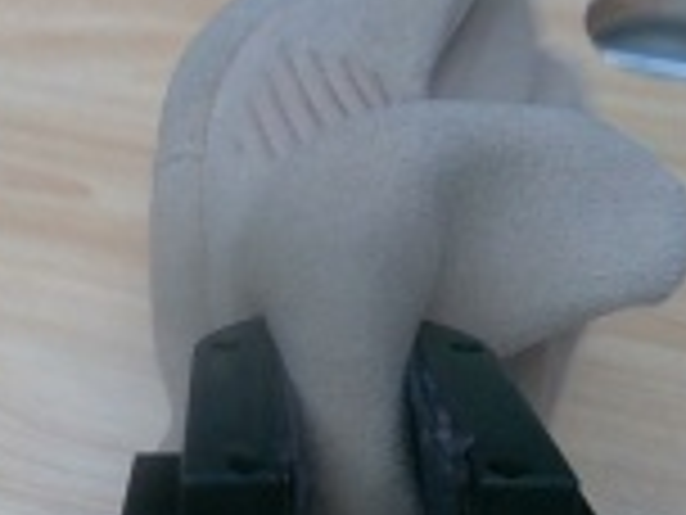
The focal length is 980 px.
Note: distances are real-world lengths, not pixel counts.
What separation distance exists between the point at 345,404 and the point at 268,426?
0.014 metres

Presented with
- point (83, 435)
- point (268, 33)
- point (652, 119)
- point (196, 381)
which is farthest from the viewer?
point (652, 119)

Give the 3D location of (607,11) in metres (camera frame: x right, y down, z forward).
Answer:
(0.076, -0.071, 0.307)

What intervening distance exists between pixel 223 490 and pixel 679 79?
0.790 feet

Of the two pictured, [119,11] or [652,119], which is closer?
[652,119]

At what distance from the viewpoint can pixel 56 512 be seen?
0.208m

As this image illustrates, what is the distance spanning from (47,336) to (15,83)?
0.102 m

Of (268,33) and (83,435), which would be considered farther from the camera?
(83,435)

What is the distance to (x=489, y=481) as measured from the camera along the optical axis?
0.076 m

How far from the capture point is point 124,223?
26.2cm

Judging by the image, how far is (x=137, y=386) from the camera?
0.228 metres

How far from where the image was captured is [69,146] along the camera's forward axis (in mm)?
284

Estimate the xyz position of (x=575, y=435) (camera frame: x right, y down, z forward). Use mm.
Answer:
(49, 39, 214)

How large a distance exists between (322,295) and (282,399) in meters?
0.022

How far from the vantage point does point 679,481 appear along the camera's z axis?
207mm

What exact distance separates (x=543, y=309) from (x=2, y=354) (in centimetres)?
15.8

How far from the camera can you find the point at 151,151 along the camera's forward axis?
0.280m

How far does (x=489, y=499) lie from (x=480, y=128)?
6.1cm

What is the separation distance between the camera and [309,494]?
0.300ft

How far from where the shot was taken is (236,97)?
157 millimetres

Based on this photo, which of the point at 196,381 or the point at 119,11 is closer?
the point at 196,381

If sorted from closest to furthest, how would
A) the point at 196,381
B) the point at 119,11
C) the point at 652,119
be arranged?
1. the point at 196,381
2. the point at 652,119
3. the point at 119,11

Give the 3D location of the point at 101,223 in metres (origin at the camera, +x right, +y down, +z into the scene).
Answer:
(-0.066, -0.009, 0.263)
